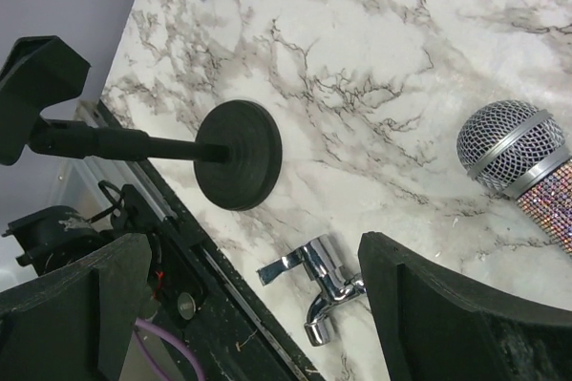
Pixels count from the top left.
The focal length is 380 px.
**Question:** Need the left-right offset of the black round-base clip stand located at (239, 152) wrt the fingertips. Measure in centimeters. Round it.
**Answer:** 2 centimetres to the left

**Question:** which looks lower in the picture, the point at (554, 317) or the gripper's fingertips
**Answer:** The point at (554, 317)

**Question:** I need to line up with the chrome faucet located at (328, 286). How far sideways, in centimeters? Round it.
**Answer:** 5 centimetres to the right

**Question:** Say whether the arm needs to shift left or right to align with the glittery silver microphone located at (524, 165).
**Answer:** Right

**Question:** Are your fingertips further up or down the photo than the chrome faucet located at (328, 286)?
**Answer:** Up

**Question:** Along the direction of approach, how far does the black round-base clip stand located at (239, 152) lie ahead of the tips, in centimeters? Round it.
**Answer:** 18 centimetres

